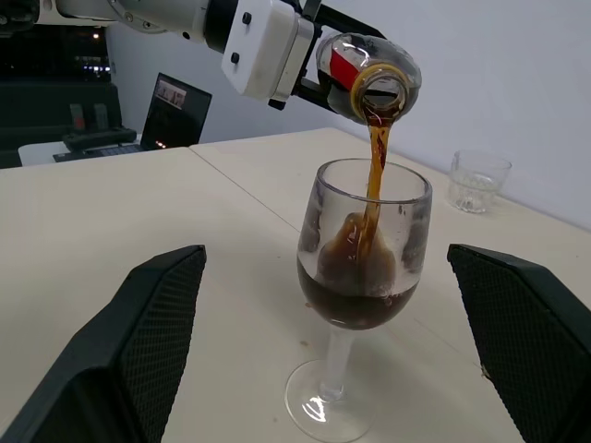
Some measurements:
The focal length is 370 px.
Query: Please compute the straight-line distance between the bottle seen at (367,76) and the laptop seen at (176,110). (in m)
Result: approximately 0.845 m
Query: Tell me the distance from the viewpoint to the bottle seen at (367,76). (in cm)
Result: approximately 17.5 cm
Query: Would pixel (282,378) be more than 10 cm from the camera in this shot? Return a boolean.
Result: true
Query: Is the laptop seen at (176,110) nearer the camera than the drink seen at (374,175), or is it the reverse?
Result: the drink
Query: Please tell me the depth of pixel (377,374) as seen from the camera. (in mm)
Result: approximately 279 mm
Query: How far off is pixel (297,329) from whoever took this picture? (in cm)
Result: approximately 31.4 cm
